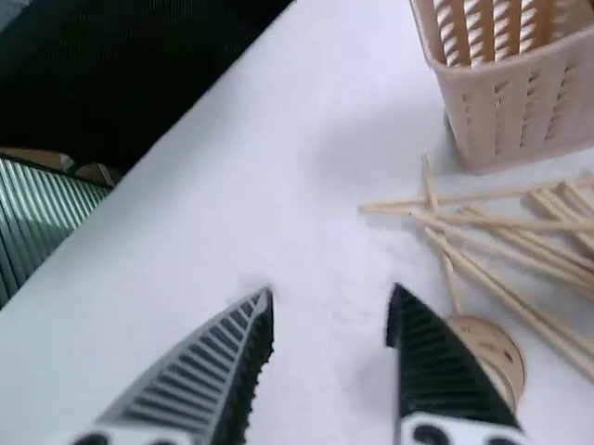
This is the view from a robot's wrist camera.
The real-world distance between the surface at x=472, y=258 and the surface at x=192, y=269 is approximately 0.273 m.
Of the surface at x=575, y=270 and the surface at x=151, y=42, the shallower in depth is the surface at x=575, y=270.
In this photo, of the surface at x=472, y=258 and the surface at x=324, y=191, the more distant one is the surface at x=324, y=191.
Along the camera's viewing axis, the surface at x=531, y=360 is 0.289 m out.
